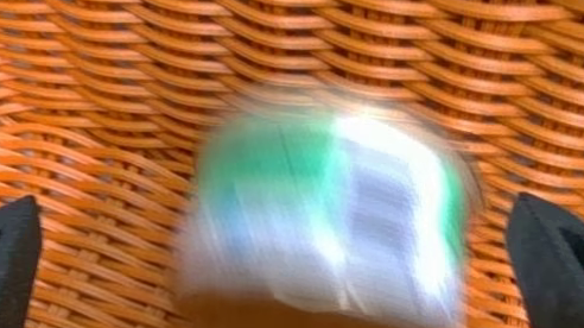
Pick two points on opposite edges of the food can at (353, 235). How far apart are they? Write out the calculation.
Real size ~ 6.1 cm
Edges: (189, 196), (465, 262)
Size in the image = sqrt((465 - 189)**2 + (262 - 196)**2) = 284 px
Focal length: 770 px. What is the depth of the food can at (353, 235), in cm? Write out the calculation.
Distance from the camera = focal length * real size / size in the image = 770 * 6.1 / 284 = 16.5 cm
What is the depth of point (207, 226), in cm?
16.5
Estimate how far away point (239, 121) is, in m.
0.175
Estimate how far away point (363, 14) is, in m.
0.171
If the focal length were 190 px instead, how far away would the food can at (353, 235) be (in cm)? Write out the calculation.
Distance from the camera = focal length * real size / size in the image = 190 * 6.1 / 284 = 4.1 cm
